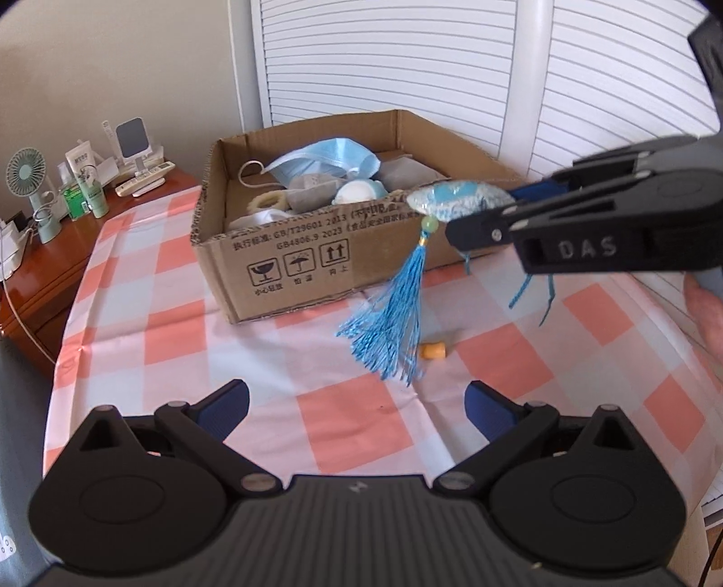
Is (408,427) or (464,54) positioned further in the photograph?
(464,54)

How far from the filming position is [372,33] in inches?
19.21

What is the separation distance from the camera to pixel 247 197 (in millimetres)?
354

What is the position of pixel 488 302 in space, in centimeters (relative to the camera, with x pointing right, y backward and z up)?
(10.4, -25.2, 0.1)

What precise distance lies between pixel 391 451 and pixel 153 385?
0.170 m

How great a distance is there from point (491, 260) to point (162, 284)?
1.000ft

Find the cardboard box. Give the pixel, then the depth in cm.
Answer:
(289, 267), 22.0 cm

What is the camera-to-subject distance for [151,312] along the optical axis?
0.835 feet

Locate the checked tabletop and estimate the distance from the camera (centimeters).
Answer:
(353, 434), 18.5 centimeters

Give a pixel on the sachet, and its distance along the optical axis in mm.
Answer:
(457, 199), 165 mm

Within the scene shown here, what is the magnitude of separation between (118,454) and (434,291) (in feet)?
0.784

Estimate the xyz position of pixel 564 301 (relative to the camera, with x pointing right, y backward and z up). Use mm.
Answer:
(176, -246, 2)

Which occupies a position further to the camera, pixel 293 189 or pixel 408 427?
pixel 293 189

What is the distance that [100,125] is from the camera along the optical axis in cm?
57.5

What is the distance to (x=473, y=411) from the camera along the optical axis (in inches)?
4.80

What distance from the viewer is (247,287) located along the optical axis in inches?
8.65

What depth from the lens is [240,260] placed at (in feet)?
0.663

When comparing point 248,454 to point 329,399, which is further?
point 329,399

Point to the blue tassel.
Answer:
[391, 325]

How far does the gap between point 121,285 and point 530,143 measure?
536 mm

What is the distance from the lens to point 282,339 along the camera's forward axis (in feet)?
0.768
